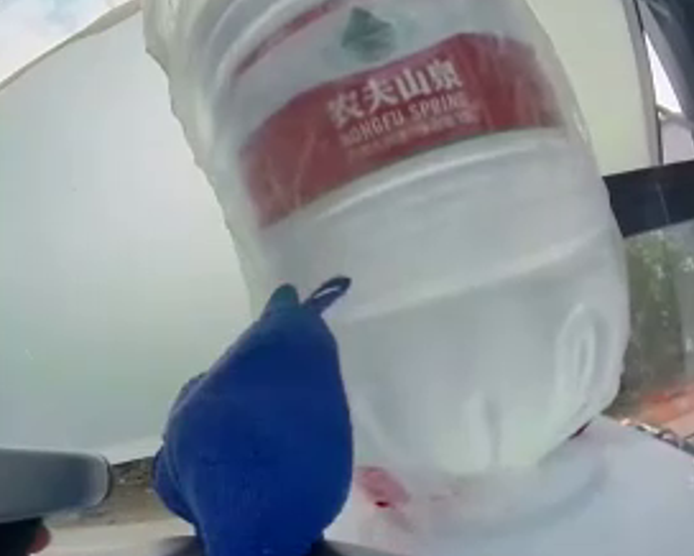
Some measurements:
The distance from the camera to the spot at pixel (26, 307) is 87 centimeters.
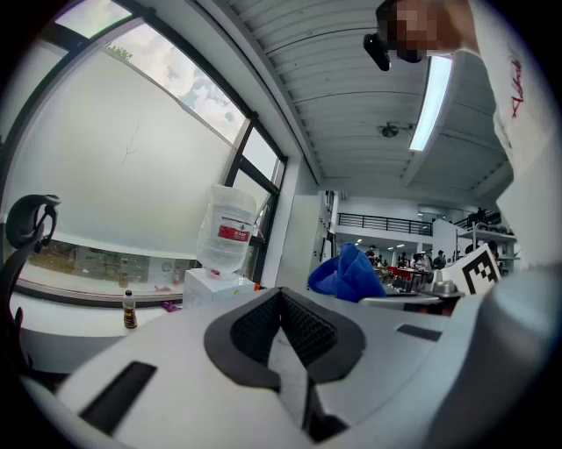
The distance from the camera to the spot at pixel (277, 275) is 174 centimeters.
